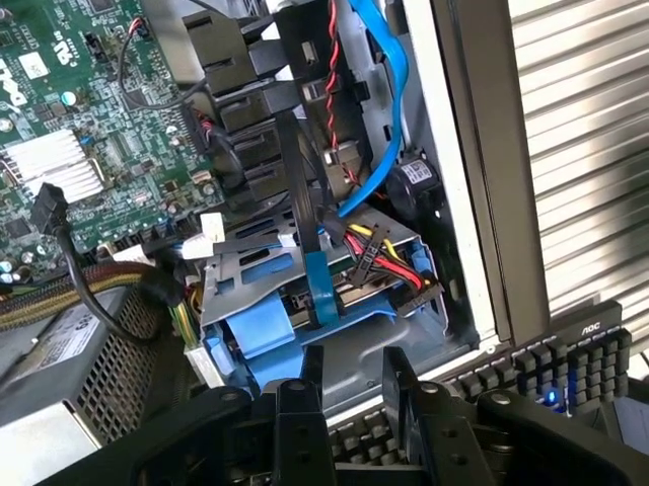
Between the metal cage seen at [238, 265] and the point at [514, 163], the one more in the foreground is the point at [514, 163].
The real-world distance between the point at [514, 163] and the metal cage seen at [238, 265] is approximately 15.6 centimeters.
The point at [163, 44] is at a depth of 26.8 centimeters.
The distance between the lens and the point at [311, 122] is 21.6 centimeters.
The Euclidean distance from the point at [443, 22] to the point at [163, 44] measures 20.0 centimeters.
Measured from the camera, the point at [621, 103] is 38.3 centimeters away.
